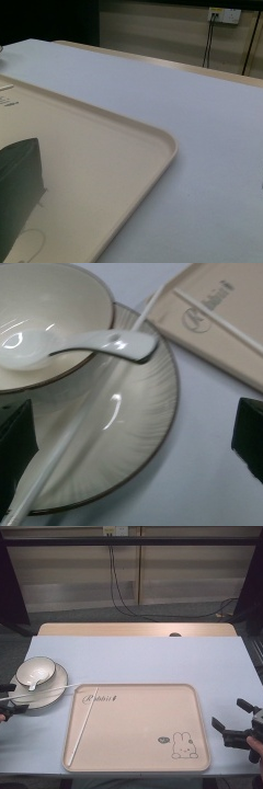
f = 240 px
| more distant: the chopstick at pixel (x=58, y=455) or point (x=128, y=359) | The chopstick at pixel (x=58, y=455). |
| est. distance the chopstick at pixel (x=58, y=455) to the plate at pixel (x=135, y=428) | 5.7 cm. |
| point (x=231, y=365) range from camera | 22.2 cm. |
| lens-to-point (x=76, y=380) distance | 12.1 cm. |
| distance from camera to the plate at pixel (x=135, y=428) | 17.1 cm. |
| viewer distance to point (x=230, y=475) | 17.1 cm. |
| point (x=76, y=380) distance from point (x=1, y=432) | 5.8 cm. |
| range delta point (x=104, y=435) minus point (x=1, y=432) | 10.3 cm. |
